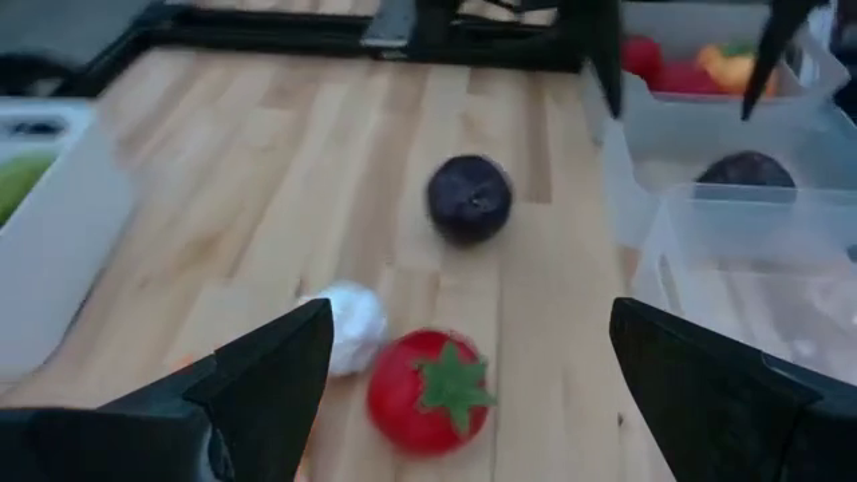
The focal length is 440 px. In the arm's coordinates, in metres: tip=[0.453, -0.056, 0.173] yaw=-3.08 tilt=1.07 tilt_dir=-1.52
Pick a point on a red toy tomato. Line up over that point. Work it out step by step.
Red toy tomato: pixel (430, 400)
Going straight down, the gripper lands: below the image
Error right in the image: about -0.009 m
Error up in the image: about 0.024 m
Image right, in the arm's axes = (cos(yaw), sin(yaw)) = (cos(-3.08), sin(-3.08)) = (-0.998, -0.062)
Image up, in the arm's axes = (-sin(yaw), cos(yaw)) = (0.062, -0.998)
Move = error right * image right + error up * image up = -0.009 * (-0.998, -0.062) + 0.024 * (0.062, -0.998) = (0.010, -0.023) m
Goal = tip + move = (0.453, -0.056) + (0.010, -0.023) = (0.463, -0.079) m
Length of the move = sqrt(0.010^2 + (-0.023)^2) = 0.025 m
Already lined up (within 0.02 m)? 0.025 >= 0.02, so no
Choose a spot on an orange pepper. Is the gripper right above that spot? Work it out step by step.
Orange pepper: pixel (727, 60)
Going straight down, the gripper lands: below the image
Error right in the image: about 0.267 m
Error up in the image: about 0.339 m
Image right, in the arm's axes = (cos(yaw), sin(yaw)) = (cos(-3.08), sin(-3.08)) = (-0.998, -0.062)
Image up, in the arm's axes = (-sin(yaw), cos(yaw)) = (0.062, -0.998)
Move = error right * image right + error up * image up = 0.267 * (-0.998, -0.062) + 0.339 * (0.062, -0.998) = (-0.245, -0.355) m
Goal = tip + move = (0.453, -0.056) + (-0.245, -0.355) = (0.208, -0.411) m
Length of the move = sqrt((-0.245)^2 + (-0.355)^2) = 0.431 m
Lined up (within 0.02 m)? 0.431 >= 0.02, so no
